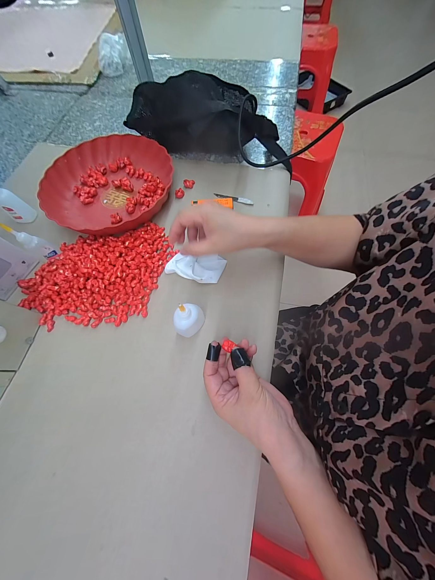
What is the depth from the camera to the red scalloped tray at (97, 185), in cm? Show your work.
Edges: (38, 185), (171, 185)
True span across the line of sight ≈ 26.5 cm
Span in the image = 171 − 38 = 133 px
Focal length ≈ 210 px
Depth = focal length × true span ÷ span in the image = 210 × 26.5 ÷ 133 = 41.8 cm
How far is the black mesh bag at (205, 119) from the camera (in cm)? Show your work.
Edges: (123, 122), (278, 130)
True span across the line of sight ≈ 31.5 cm
Span in the image = √((278 − 123)² + (130 − 122)²) = 155 px
Depth = focal length × true span ÷ span in the image = 210 × 31.5 ÷ 155 = 42.7 cm
